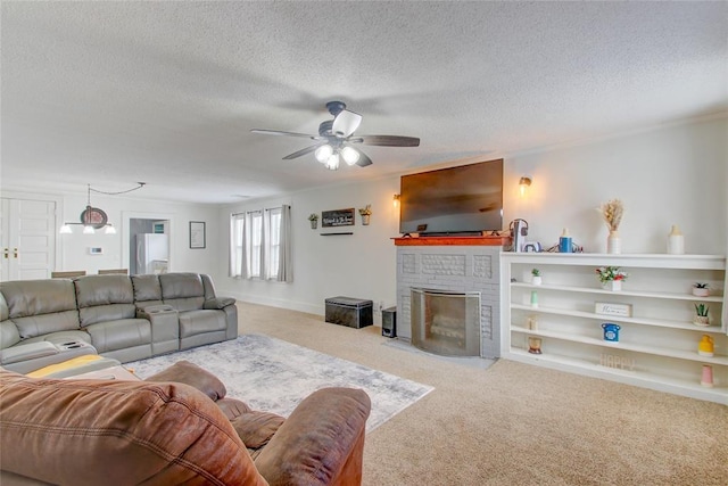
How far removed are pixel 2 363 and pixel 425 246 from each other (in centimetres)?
393

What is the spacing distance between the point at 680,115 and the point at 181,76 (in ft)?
13.0

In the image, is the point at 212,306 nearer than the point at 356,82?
No

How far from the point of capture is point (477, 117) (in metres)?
2.93

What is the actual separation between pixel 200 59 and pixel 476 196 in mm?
3126

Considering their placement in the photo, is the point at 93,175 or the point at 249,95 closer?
the point at 249,95

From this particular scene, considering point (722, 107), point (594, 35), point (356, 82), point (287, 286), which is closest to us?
point (594, 35)

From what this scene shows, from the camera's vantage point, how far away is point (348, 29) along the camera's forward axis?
68.3 inches

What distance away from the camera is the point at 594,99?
2.57 metres

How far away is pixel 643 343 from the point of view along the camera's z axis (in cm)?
326

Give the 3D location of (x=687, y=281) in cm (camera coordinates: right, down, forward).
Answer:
(294, 35, 307)

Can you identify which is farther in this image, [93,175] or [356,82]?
[93,175]

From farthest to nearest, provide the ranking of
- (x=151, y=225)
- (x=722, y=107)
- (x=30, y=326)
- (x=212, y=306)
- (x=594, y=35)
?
1. (x=151, y=225)
2. (x=212, y=306)
3. (x=30, y=326)
4. (x=722, y=107)
5. (x=594, y=35)

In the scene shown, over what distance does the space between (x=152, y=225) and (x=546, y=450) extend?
34.4ft

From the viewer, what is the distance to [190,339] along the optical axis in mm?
4191

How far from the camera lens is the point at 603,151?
3465 millimetres

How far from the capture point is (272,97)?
2506 mm

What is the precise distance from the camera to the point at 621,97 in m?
2.54

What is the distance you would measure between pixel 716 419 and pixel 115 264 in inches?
363

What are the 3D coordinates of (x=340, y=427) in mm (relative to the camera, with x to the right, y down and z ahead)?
(-86, 679, 1245)

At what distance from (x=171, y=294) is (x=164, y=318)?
727mm

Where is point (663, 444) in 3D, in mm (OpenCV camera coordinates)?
(1963, 1319, 2213)

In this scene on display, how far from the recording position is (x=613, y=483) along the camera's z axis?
6.14ft
